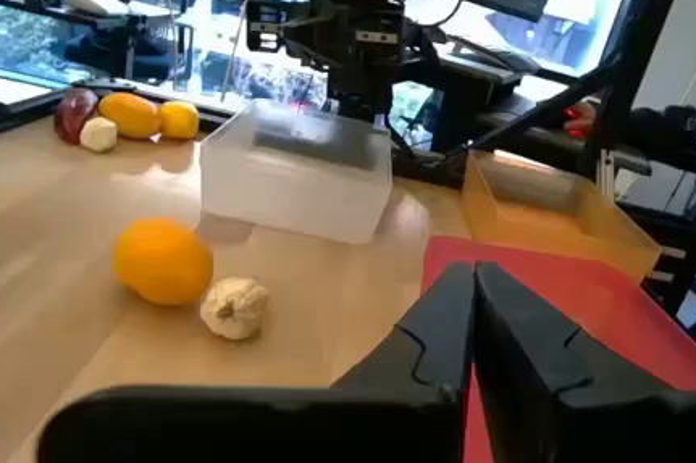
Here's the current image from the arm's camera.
How far should the hand move laterally to line up with the garlic bulb located at (234, 302)? Don't use digits.
=> Left: thirteen centimetres.
In its own camera frame, must the tool tip rise or drop to point straight at the garlic bulb located at (234, 302)?
=> Down.
Would moving the gripper 30 centimetres in its pointing direction leave it still before the garlic bulb located at (234, 302)? Yes or no?
=> No.
